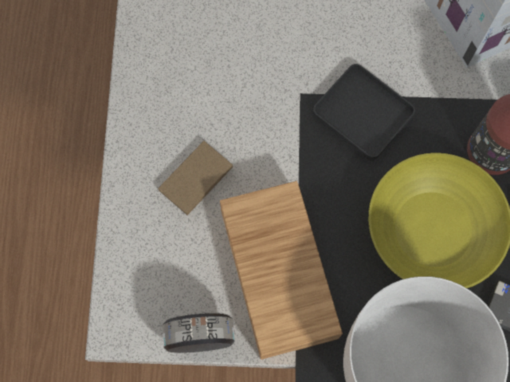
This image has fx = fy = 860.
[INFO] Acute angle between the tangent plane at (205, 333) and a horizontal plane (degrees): 14
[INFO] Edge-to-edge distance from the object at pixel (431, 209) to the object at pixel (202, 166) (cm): 18.7
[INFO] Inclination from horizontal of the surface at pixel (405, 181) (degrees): 42
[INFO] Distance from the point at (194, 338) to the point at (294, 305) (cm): 13.0
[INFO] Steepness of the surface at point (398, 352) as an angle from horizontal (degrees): 0
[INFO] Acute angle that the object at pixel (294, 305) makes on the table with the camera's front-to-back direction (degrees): 16
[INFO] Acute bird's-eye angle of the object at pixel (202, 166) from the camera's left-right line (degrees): 49
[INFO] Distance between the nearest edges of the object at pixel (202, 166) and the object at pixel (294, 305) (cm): 2.8
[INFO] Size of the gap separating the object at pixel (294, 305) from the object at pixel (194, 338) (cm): 2.1
